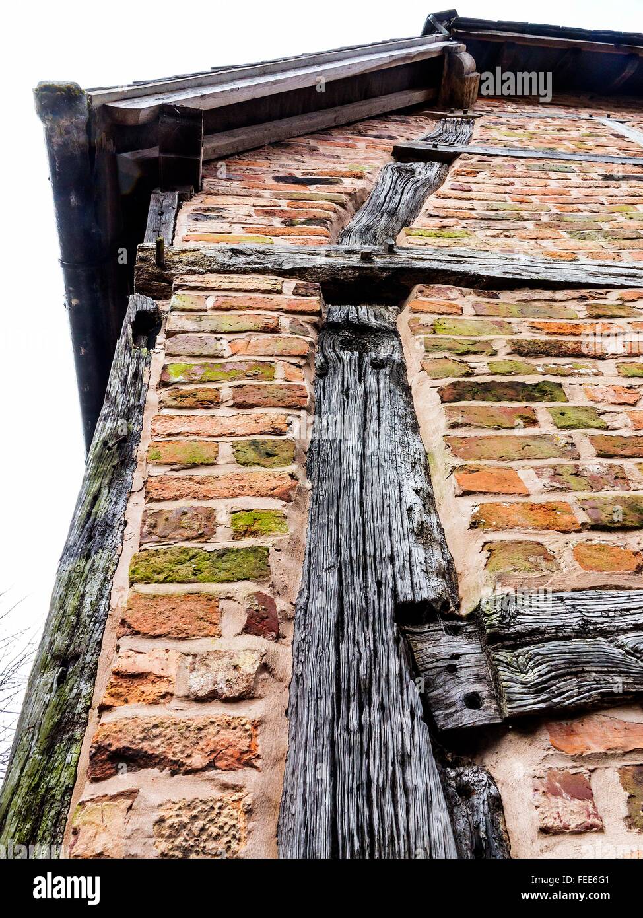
wondering how long the red brick @ (221, 487) is
Use centimetres.
Approx. 26 cm
Does a 33 cm opening suffice to grasp the weathered timber beam @ (366, 613) across its width?
Yep
Work out whether the weathered timber beam @ (366, 613) or the dark wooden eave board @ (244, 70) is the more distant one.
The dark wooden eave board
Estimate, in the real 3D scene, the distance from the weathered timber beam @ (366, 613) to the dark wooden eave board @ (244, 70). Use centimetres.
Approx. 199 cm
What's the depth to the red brick @ (221, 487), in centimetres?
Approx. 129 cm
The moss-covered brick @ (199, 565), length end to end, in centimetres?
Approx. 22 cm
